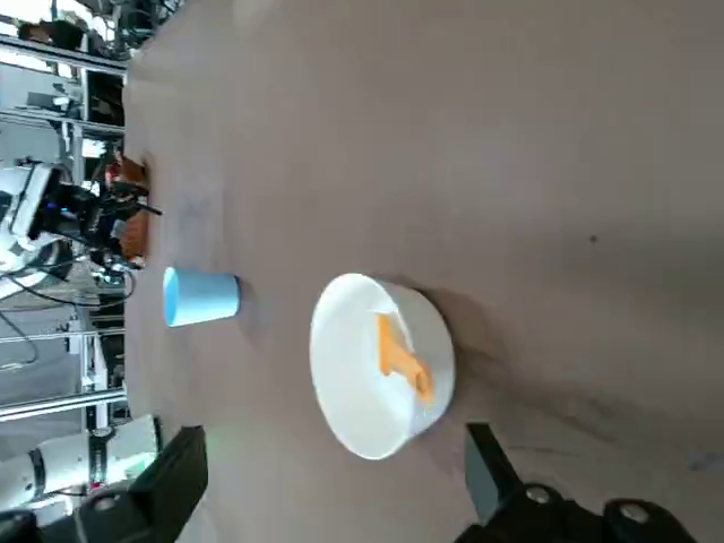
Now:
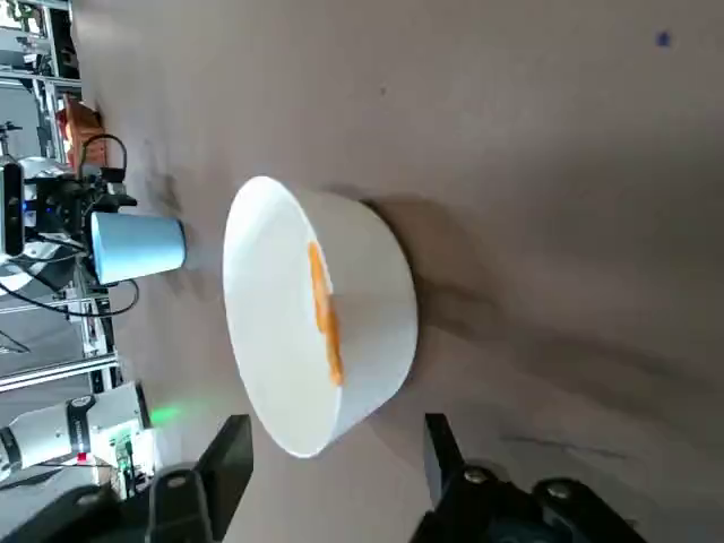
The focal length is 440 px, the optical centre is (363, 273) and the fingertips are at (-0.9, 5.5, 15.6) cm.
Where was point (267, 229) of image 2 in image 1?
[346, 304]
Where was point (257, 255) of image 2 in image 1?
[336, 320]
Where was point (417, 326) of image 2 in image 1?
[455, 376]
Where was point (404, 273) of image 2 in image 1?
[448, 341]
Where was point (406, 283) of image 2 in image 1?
[449, 348]
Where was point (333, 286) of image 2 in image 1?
[413, 348]
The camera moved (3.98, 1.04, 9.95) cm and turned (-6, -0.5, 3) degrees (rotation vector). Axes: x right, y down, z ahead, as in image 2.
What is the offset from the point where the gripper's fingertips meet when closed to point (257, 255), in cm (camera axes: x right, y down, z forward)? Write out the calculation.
Same point in image 1: (336, 320)
Lens distortion: small
Corrected for the turn = (336, 320) rotated by (6, 0.5, -3) degrees = (341, 275)
Shift in x = 341 - 257 = 84 px
Pixels from centre = 341 - 363 = -22 px
Depth = (focal length * move right - pixels from centre * move ahead) / shift = (440 * 3.98 - (-22) * 9.95) / 84 = (1751.2 - (-218.9)) / 84 = 1970.1 / 84 = 23.5 cm
Right of the camera = (x - centre x) * depth / focal length = (257 - 363) * 23.5 / 440 = -5.7 cm
Down from the camera = (y - centre y) * depth / focal length = (255 - 273) * 23.5 / 440 = -1.0 cm
From the fingertips = (right, down, depth) - fingertips = (-5.7, -1.0, 23.5) - (-0.9, 5.5, 15.6) = (-4.8, -6.5, 7.9) cm
Between the fingers? no
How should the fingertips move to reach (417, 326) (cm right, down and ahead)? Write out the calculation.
Same point in image 1: (455, 376)
Lens distortion: small
Corrected for the turn = (455, 376) rotated by (6, 0.5, -3) degrees = (461, 324)
Shift in x = 461 - 417 = 44 px
Pixels from centre = 461 - 363 = 98 px
Depth = (focal length * move right - pixels from centre * move ahead) / shift = (440 * 3.98 - 98 * 9.95) / 44 = (1751.2 - 975.1) / 44 = 776.1 / 44 = 17.6 cm
Right of the camera = (x - centre x) * depth / focal length = (417 - 363) * 17.6 / 440 = 2.2 cm
Down from the camera = (y - centre y) * depth / focal length = (326 - 273) * 17.6 / 440 = 2.1 cm
From the fingertips = (right, down, depth) - fingertips = (2.2, 2.1, 17.6) - (-0.9, 5.5, 15.6) = (3.1, -3.4, 2.0) cm
Between the fingers? no
